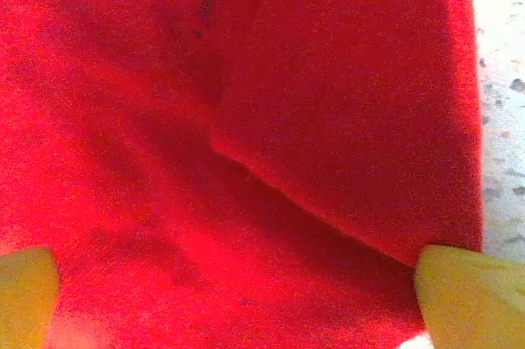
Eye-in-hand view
Q1. The red cloth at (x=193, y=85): lateral and vertical shift needed to align the TCP, in cm?
A1. Correction is 1.2 cm left and 3.3 cm up.

Q2. Determine if the end effector, advanced 2 cm along its pointing direction, would still be short of the red cloth. (Y/N)
A2. Y

